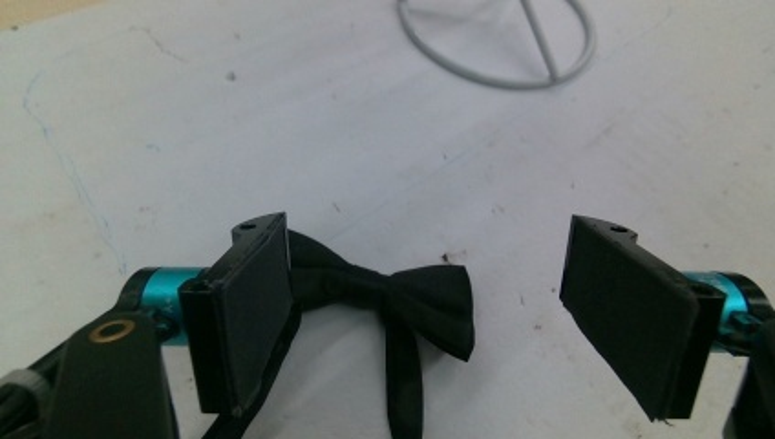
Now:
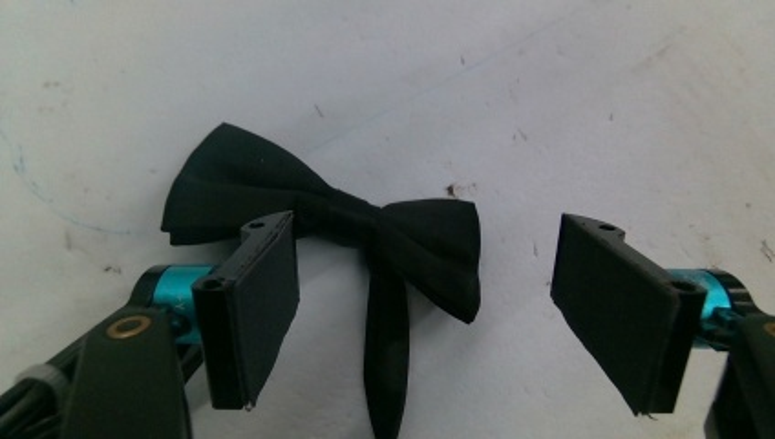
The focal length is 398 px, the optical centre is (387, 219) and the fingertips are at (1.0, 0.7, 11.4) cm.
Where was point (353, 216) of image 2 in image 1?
[368, 284]
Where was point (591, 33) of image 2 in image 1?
[546, 123]
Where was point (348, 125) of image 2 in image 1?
[359, 215]
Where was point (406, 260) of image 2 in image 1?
[412, 314]
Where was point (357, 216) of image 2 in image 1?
[371, 284]
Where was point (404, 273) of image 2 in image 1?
[414, 326]
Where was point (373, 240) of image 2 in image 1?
[385, 301]
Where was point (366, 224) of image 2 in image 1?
[378, 289]
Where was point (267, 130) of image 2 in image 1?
[298, 224]
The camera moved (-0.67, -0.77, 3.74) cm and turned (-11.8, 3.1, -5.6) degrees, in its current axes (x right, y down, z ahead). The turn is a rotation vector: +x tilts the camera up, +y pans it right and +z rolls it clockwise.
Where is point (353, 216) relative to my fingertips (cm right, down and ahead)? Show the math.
Match in image 1: (368, 284)
Lens distortion: small
Corrected for the turn = (368, 284) rotated by (11.8, -3.1, 5.6) degrees = (344, 198)
Shift in y = 198 - 216 = -18 px
Pixels from centre = 198 - 219 = -21 px
Depth = (focal length · move down - pixels from centre · move ahead) / shift = (398 · (-0.77) - (-21) · 3.74) / (-18) = (-306.46 - (-78.54)) / (-18) = -227.92 / (-18) = 12.7 cm
Right of the camera = (x - centre x) · depth / focal length = (353 - 387) · 12.7 / 398 = -1.1 cm
Down from the camera = (y - centre y) · depth / focal length = (216 - 219) · 12.7 / 398 = -0.1 cm
From the fingertips = (right, down, depth) - fingertips = (-1.1, -0.1, 12.7) - (1.0, 0.7, 11.4) = (-2.1, -0.8, 1.3) cm
If I closed now, would that point be between the fingertips? no
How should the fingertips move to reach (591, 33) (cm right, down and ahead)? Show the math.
Match in image 1: (546, 123)
Lens distortion: small
Corrected for the turn = (546, 123) rotated by (11.8, -3.1, 5.6) degrees = (545, 50)
Shift in x = 545 - 591 = -46 px
Pixels from centre = 545 - 387 = 158 px
Depth = (focal length · move right - pixels from centre · move ahead) / shift = (398 · (-0.67) - 158 · 3.74) / (-46) = (-266.66 - 590.92) / (-46) = -857.58 / (-46) = 18.6 cm
Right of the camera = (x - centre x) · depth / focal length = (591 - 387) · 18.6 / 398 = 9.5 cm
Down from the camera = (y - centre y) · depth / focal length = (33 - 219) · 18.6 / 398 = -8.7 cm
From the fingertips = (right, down, depth) - fingertips = (9.5, -8.7, 18.6) - (1.0, 0.7, 11.4) = (8.5, -9.4, 7.2) cm
If I closed now, would that point be between the fingertips? no
